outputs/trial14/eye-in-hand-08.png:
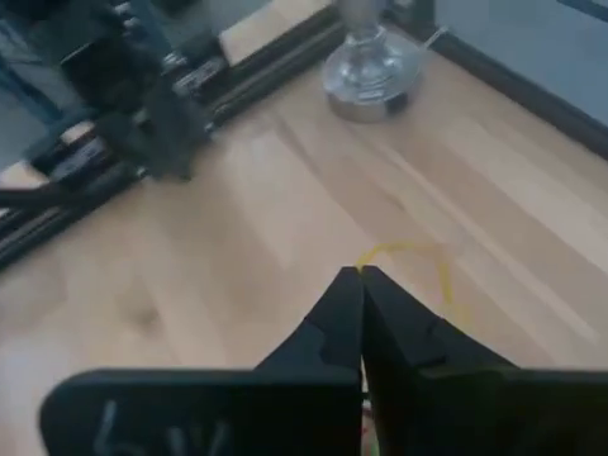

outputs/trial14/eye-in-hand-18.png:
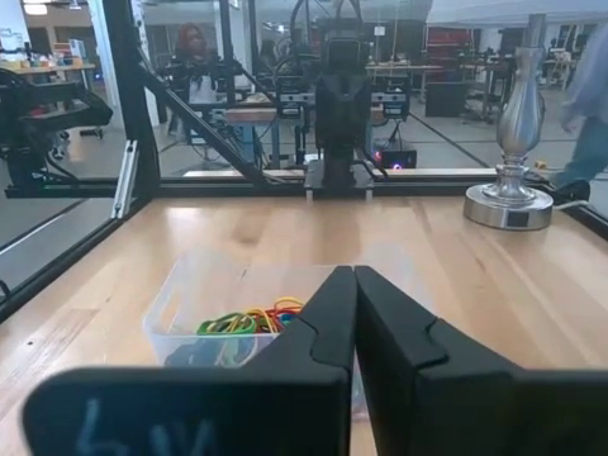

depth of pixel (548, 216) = 60.5 cm
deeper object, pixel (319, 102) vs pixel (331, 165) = pixel (331, 165)
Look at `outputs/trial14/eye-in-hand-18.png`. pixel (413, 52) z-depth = 364.5 cm
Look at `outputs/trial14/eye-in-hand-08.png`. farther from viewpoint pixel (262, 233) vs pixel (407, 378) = pixel (262, 233)
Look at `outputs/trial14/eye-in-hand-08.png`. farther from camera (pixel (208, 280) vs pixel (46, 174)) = pixel (46, 174)
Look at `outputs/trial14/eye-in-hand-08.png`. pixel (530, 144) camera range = 45.3 cm
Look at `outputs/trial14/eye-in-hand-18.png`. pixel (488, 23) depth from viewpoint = 55.3 cm
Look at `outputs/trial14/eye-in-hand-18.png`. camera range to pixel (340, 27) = 58.1 cm
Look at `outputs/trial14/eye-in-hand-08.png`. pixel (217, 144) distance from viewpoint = 57.1 cm
